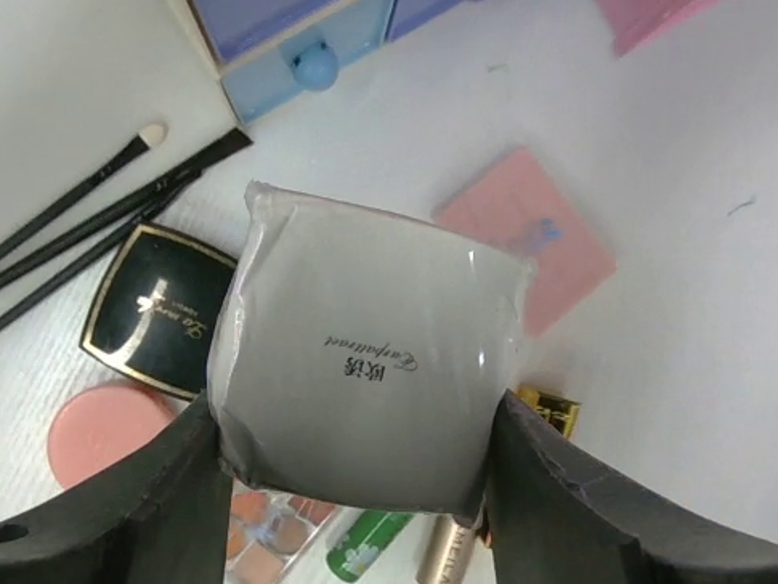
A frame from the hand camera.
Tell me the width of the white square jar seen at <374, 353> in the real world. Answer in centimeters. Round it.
Close to 5 cm.
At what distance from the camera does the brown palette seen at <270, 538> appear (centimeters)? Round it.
The camera is 32 cm from the brown palette seen at <270, 538>.
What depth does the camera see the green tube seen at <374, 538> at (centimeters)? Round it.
About 31 cm.
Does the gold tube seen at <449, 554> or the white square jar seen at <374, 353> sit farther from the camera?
The gold tube is the more distant one.
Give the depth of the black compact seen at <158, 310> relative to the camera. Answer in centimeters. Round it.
It's roughly 30 cm from the lens.
